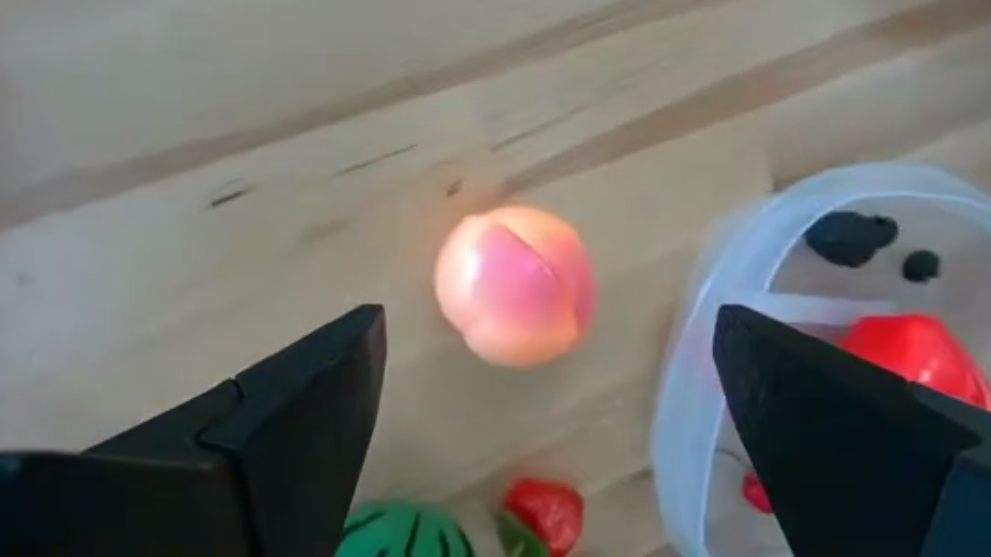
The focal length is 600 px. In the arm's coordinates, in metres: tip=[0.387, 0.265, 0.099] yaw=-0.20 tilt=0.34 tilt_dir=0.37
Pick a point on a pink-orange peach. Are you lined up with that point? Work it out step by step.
Pink-orange peach: at (515, 281)
Spot straight below the gripper: (475, 258)
Offset right in the picture: about 0.011 m
Offset up in the picture: about -0.007 m
Picture right, in the arm's axes = (cos(yaw), sin(yaw)) = (cos(-0.20), sin(-0.20)) = (0.980, -0.199)
Picture up, in the arm's axes = (-sin(yaw), cos(yaw)) = (0.199, 0.980)
Move = offset right * picture right + offset up * picture up = 0.011 * (0.980, -0.199) + (-0.007) * (0.199, 0.980) = (0.009, -0.009) m
New position = tip + move = (0.387, 0.265) + (0.009, -0.009) = (0.396, 0.256) m
Length of the move = sqrt(0.009^2 + (-0.009)^2) = 0.013 m
Lined up (within 0.02 m)? 0.013 < 0.02, so yes
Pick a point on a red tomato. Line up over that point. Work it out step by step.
Red tomato: at (544, 502)
Spot straight below the gripper: (475, 258)
Offset right in the picture: about 0.029 m
Offset up in the picture: about -0.100 m
Picture right, in the arm's axes = (cos(yaw), sin(yaw)) = (cos(-0.20), sin(-0.20)) = (0.980, -0.199)
Picture up, in the arm's axes = (-sin(yaw), cos(yaw)) = (0.199, 0.980)
Move = offset right * picture right + offset up * picture up = 0.029 * (0.980, -0.199) + (-0.100) * (0.199, 0.980) = (0.009, -0.104) m
New position = tip + move = (0.387, 0.265) + (0.009, -0.104) = (0.396, 0.161) m
Length of the move = sqrt(0.009^2 + (-0.104)^2) = 0.104 m
Lined up before moving (within 0.02 m)? 0.104 >= 0.02, so no
